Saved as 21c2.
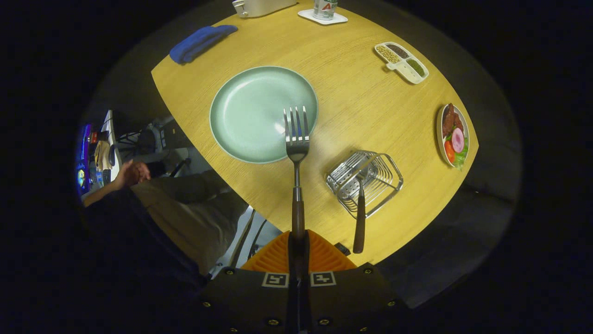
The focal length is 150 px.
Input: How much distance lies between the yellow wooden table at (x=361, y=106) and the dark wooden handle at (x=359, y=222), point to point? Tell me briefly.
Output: My estimate is 252 mm.
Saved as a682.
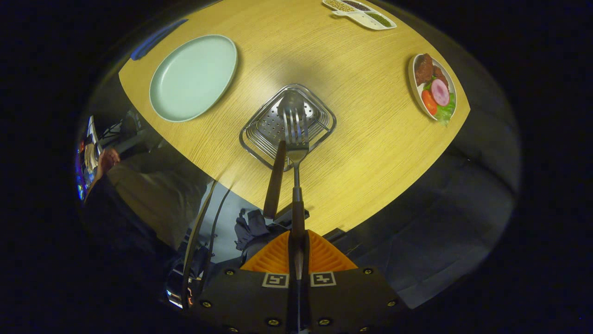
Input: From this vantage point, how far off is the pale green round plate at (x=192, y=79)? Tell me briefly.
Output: Around 175 mm.
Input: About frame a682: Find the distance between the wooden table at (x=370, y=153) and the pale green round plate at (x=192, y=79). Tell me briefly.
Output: approx 401 mm
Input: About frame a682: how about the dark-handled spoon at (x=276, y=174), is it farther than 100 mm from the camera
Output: Yes
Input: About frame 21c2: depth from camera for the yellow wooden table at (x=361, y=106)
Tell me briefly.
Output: 268 mm or so.
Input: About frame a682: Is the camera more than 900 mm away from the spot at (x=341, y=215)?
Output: No
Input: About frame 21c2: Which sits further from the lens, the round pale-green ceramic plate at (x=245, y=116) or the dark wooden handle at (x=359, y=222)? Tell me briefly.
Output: My answer is the round pale-green ceramic plate.
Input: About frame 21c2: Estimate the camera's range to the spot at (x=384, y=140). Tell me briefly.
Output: The depth is 282 mm.
